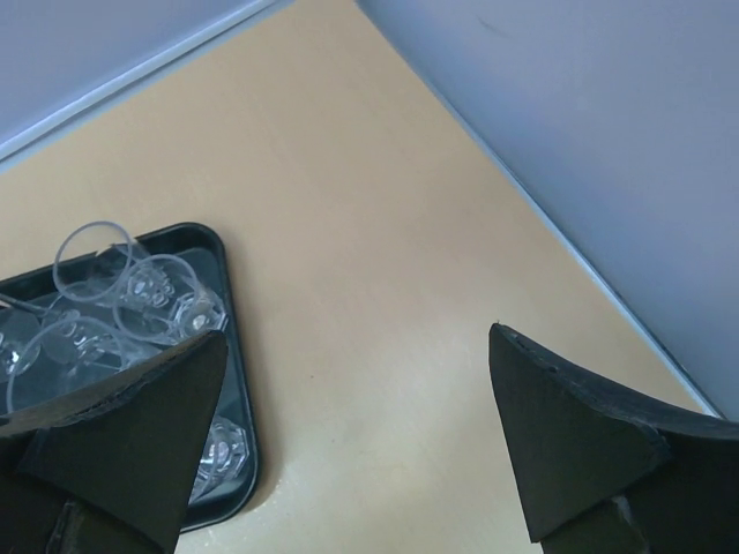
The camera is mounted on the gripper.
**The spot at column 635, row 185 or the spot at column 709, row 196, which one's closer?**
the spot at column 709, row 196

